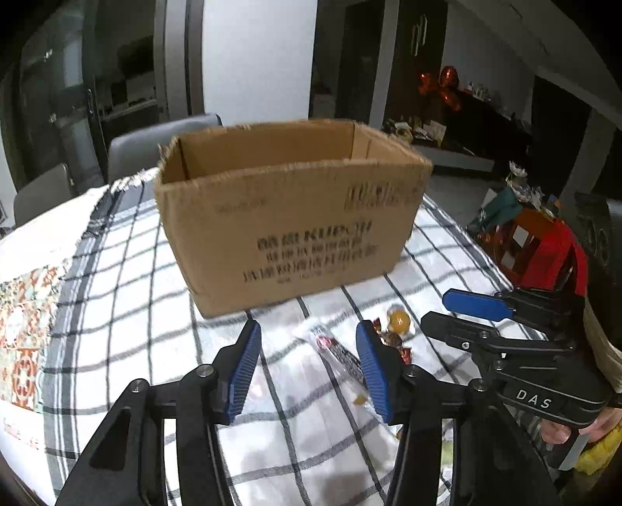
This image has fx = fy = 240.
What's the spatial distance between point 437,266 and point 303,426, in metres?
0.276 metres
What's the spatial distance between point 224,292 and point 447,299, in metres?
0.192 metres
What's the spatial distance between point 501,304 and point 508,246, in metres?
0.513 metres
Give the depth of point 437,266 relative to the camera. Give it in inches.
12.3 inches
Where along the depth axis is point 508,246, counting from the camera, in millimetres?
461 millimetres
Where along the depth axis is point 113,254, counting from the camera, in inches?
11.3 inches
